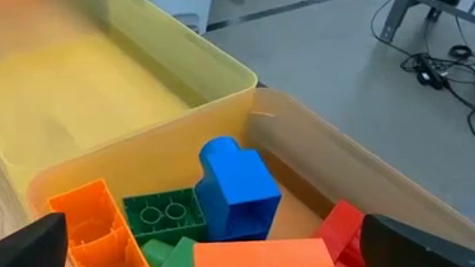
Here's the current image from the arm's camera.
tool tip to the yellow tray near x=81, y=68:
34 cm.
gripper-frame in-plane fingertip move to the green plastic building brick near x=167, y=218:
Left: 2 cm / down: 7 cm.
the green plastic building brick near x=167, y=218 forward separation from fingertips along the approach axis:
13 cm.
